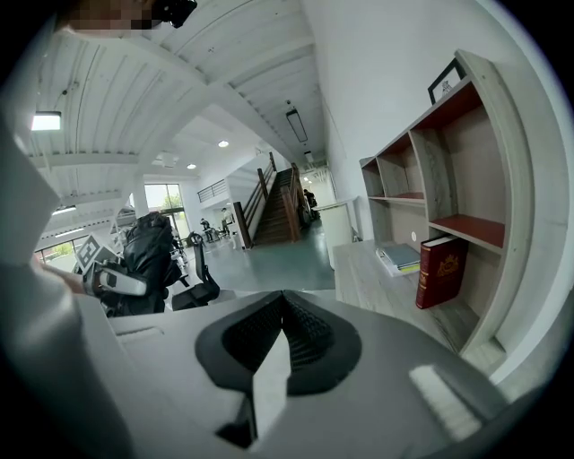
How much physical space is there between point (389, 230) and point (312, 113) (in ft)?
9.442

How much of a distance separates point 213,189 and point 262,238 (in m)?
2.806

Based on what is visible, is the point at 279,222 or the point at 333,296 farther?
the point at 279,222

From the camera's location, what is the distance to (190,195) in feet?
15.152

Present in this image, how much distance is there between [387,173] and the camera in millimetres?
555

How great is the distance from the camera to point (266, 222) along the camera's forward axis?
4112 mm

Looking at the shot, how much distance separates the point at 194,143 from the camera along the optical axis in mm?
3259

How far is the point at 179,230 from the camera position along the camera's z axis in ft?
15.548

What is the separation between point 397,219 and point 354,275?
48.1 centimetres

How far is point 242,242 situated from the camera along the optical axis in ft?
12.366

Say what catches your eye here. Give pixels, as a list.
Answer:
- umbrella (148, 255)

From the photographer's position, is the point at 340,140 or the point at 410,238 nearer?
the point at 410,238

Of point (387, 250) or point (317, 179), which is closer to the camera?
point (387, 250)

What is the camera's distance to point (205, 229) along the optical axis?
188.09 inches

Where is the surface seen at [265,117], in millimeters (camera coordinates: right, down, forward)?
(-403, -2150, 2226)

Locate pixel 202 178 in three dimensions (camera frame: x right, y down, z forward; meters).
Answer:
(-3.216, -1.863, 4.592)

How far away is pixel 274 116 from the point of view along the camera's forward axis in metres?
2.278

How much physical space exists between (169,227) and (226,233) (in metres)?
4.997
